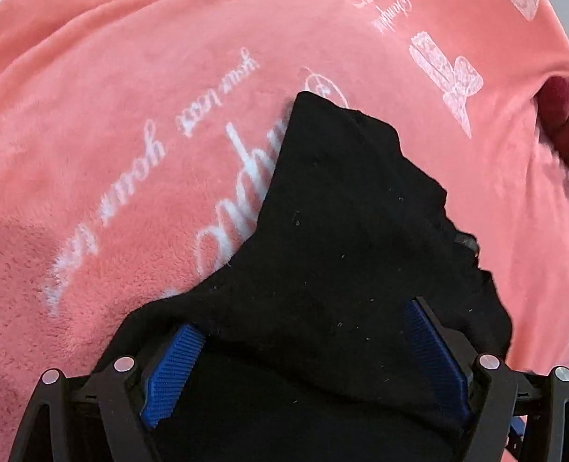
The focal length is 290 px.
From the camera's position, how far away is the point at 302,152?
16.7 centimetres

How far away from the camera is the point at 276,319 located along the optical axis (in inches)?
4.75

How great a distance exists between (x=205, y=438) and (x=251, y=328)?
54mm

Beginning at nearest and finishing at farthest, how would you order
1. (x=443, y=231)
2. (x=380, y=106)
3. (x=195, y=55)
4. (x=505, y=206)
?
(x=195, y=55) → (x=443, y=231) → (x=380, y=106) → (x=505, y=206)

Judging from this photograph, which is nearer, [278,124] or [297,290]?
[297,290]

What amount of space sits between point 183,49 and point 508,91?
83.3 cm

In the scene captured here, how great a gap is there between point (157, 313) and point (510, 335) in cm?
36.9

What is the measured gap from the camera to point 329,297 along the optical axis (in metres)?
0.14

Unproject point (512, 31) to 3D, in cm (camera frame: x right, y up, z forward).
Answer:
(63.6, 57.7, 48.0)

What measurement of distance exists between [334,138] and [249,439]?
6.95 inches

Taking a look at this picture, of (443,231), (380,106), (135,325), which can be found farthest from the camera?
(380,106)

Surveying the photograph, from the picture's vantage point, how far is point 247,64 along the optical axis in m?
0.19

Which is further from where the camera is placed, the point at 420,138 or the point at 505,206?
the point at 505,206

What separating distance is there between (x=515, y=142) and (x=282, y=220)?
0.76m

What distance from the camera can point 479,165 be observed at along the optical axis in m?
0.47

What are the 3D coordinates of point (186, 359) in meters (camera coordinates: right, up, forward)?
(-0.035, -0.044, 0.089)

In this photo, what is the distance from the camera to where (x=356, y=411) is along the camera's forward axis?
126 mm

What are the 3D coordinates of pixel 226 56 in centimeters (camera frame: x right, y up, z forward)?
(-4.5, 12.7, 18.2)

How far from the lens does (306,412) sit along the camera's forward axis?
11.6 cm

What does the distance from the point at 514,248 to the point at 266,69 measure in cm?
57.2

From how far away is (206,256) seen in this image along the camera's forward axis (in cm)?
13.1

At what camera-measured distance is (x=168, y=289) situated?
0.12 m

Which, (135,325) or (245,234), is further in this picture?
(245,234)
